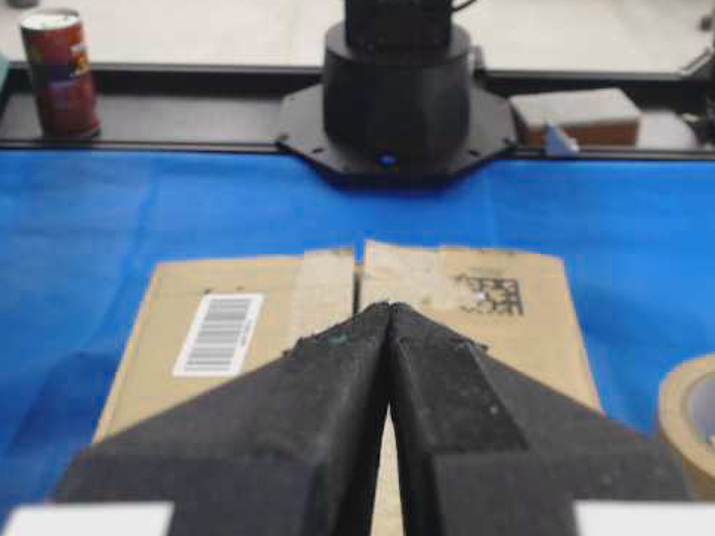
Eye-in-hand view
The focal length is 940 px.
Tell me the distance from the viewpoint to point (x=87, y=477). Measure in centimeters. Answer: 7.0 cm
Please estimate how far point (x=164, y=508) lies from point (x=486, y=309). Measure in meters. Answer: 0.372 m
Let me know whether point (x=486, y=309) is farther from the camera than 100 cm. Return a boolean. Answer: false
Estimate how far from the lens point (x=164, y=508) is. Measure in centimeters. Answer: 6.6 cm
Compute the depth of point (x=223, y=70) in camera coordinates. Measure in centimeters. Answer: 92.0 cm
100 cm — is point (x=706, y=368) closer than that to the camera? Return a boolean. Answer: true
